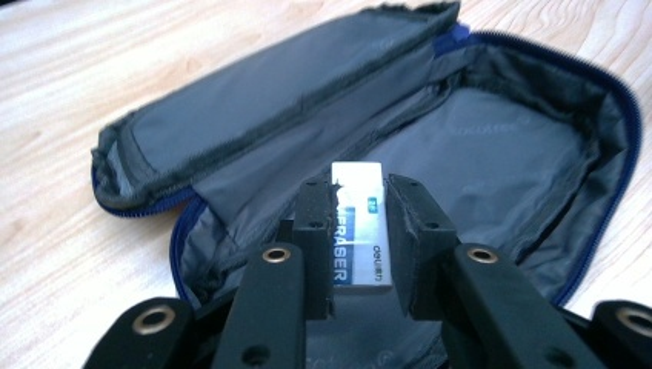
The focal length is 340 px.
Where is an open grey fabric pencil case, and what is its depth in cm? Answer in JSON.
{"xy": [494, 146], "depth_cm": 18.5}
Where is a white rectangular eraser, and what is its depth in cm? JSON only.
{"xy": [357, 226], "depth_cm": 10.5}
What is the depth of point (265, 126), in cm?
15.2
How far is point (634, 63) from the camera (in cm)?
23.8
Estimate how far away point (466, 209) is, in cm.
16.2
